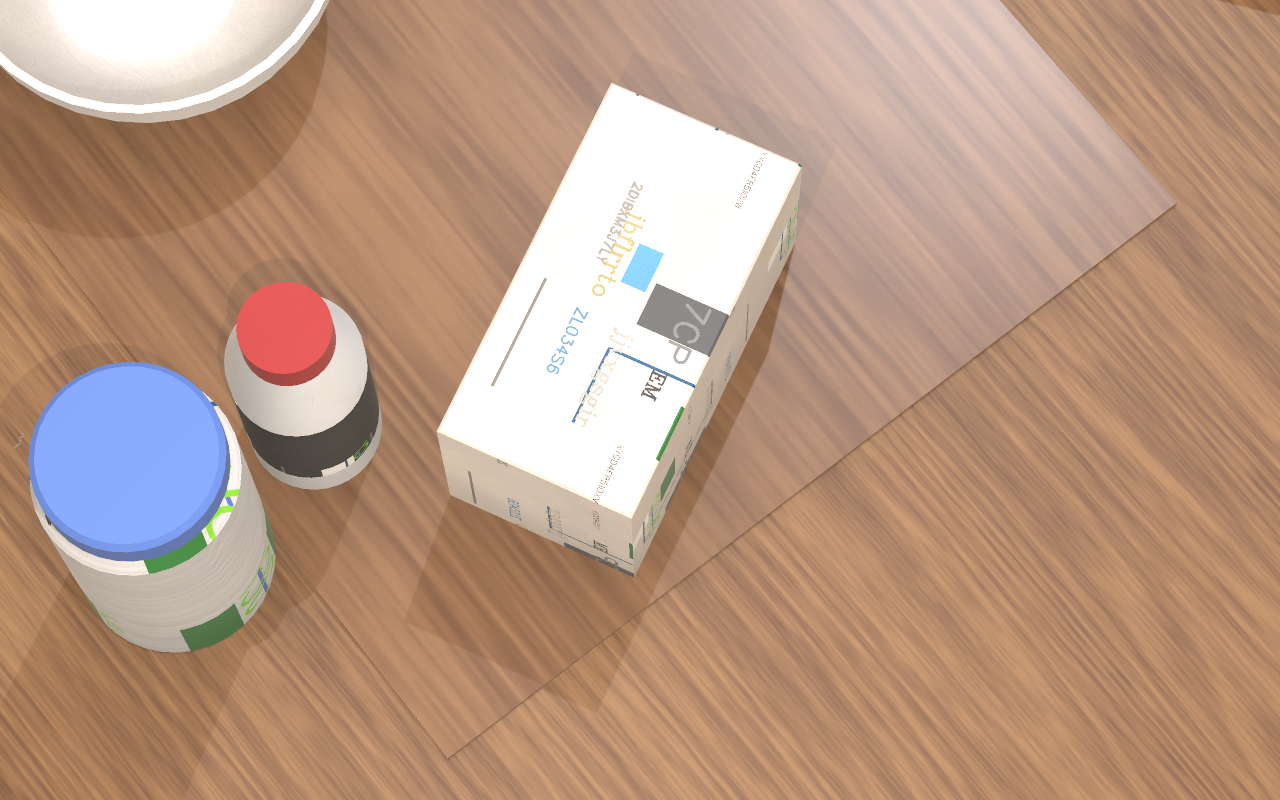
the depth at the bottle at (303, 387) (metres)? Digits only.
1.20

I want to know how far the box at (621, 329) is from the jar at (152, 506). Measure in metres. Digits only.
0.17

Next, the distance between point (666, 502) and the bottle at (303, 387). Measure in metres. Digits only.
0.14

Under 0.64 m from the camera, the box at (621, 329)?
Nope

From the camera, how far is the jar at (152, 506) (metres)? Digits only.
1.14

Where along the depth axis is point (1137, 269), counting from the camera (metres)? Digits only.
1.30

